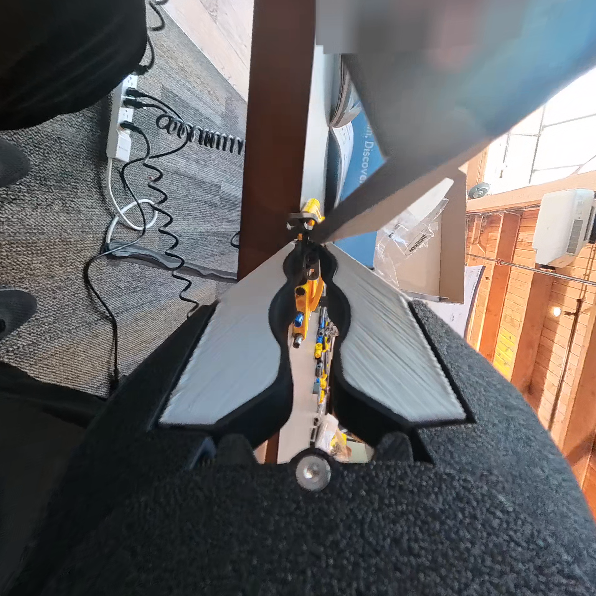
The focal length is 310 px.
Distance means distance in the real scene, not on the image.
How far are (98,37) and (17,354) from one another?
77.9 cm

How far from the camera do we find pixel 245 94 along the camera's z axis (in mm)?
1603

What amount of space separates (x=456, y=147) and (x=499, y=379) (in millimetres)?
60

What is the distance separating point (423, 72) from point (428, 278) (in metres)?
0.676

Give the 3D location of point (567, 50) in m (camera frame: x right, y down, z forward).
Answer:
(0.059, -0.055, 0.060)

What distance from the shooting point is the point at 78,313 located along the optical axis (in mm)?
868

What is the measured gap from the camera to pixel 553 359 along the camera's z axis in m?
3.994

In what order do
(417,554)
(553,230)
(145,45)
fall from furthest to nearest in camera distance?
(553,230) → (145,45) → (417,554)

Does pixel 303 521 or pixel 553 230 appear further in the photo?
pixel 553 230

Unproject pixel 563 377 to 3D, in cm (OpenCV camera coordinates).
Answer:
(336.5, 97.7, 377.8)

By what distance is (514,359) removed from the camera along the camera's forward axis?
4447mm

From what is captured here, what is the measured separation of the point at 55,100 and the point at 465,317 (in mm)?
1021

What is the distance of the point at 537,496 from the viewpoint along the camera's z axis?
0.053 m

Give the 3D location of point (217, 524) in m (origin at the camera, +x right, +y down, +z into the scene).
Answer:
(-0.011, 0.033, 0.049)

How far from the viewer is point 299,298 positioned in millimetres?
169

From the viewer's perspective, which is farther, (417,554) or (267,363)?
(267,363)

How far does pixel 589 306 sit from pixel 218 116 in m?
4.389

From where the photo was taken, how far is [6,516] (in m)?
0.141

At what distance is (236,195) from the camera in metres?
1.656

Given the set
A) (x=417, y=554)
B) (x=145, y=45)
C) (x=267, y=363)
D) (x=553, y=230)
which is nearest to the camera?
(x=417, y=554)

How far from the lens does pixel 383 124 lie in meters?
0.090

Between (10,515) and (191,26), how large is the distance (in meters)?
1.484

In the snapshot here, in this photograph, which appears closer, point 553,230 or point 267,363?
point 267,363
